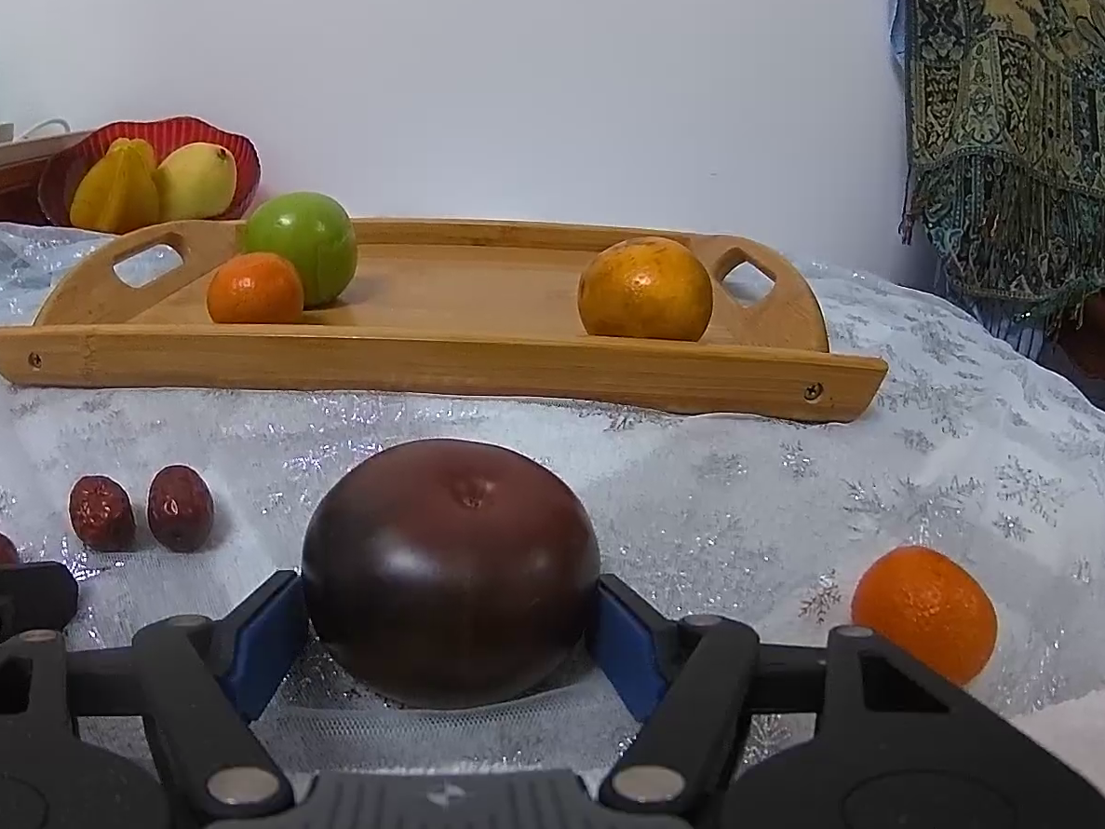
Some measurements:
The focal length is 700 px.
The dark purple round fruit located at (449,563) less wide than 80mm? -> yes
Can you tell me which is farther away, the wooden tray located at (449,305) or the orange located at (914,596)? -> wooden tray
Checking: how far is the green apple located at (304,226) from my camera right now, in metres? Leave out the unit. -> 0.315
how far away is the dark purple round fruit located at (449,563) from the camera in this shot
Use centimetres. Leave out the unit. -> 11.5
